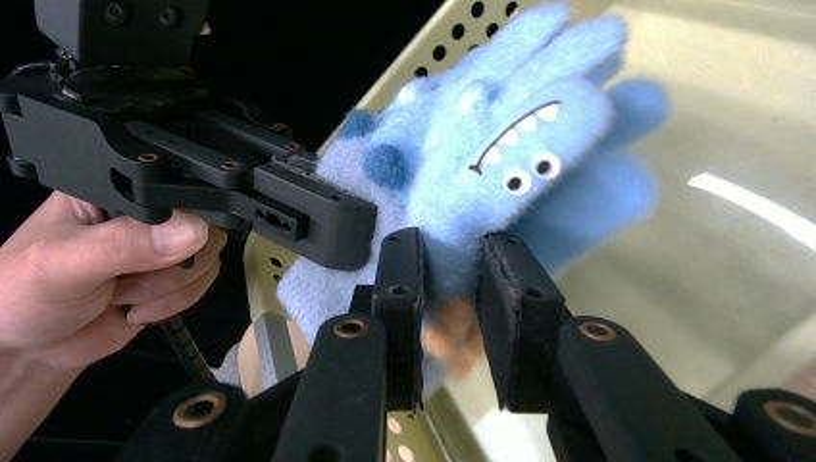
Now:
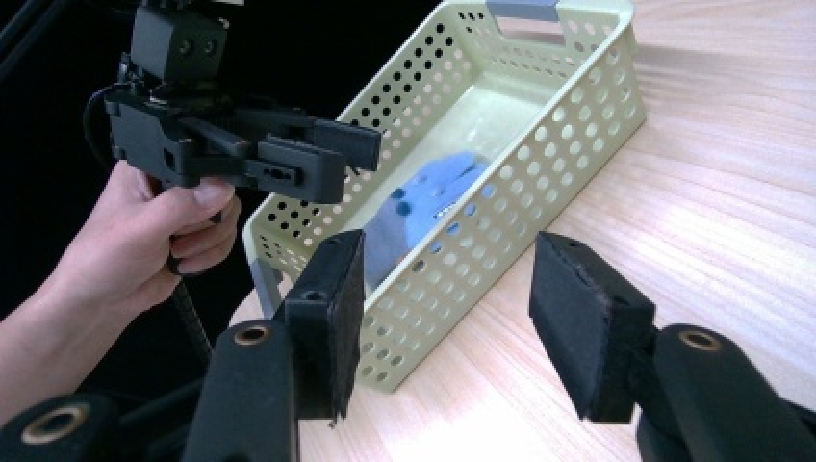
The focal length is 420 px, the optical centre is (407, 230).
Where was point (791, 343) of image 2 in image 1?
out of view
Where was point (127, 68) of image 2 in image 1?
moved
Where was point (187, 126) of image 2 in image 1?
moved
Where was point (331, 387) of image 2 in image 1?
on the gripper
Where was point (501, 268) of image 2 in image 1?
hidden
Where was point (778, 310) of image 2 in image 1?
out of view
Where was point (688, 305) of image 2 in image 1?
out of view
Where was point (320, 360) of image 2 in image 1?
on the gripper
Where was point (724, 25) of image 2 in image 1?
out of view
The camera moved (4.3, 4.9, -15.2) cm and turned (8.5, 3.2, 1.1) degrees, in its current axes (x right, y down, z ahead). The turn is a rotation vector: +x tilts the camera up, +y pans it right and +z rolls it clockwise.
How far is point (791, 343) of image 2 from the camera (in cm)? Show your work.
Same point in image 1: out of view, so can't triangulate
Depth ≈ 18.2 cm
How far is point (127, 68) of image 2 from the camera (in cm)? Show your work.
Same point in image 1: it moved, so can't triangulate
Depth ≈ 22.0 cm
